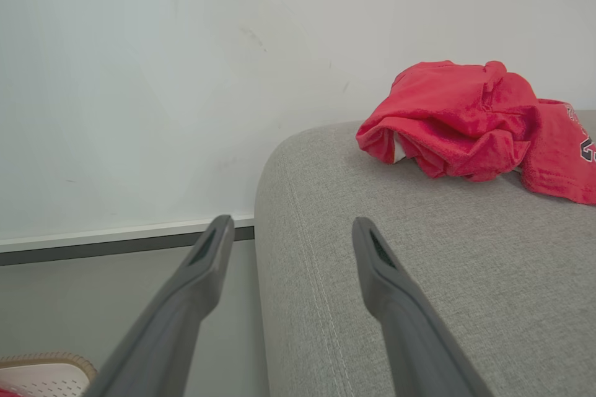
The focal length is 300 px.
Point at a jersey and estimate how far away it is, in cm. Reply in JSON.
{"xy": [458, 120], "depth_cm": 25.1}
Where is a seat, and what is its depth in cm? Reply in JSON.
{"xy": [520, 281], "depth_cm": 19.5}
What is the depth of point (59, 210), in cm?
59.1
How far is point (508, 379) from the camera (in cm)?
15.5
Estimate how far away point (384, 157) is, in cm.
29.9
